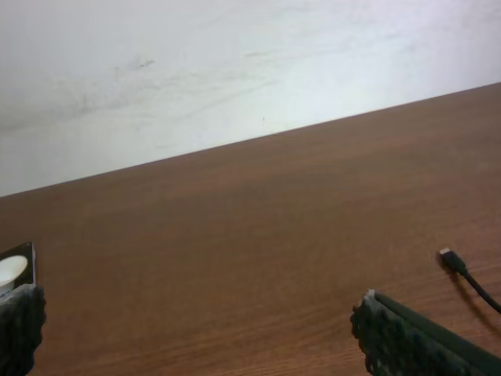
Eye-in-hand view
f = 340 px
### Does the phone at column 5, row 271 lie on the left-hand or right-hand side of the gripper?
left

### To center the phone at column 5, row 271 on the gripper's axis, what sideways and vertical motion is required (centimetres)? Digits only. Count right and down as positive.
[-25.4, 20.8]

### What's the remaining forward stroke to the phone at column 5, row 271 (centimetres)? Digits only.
26.3

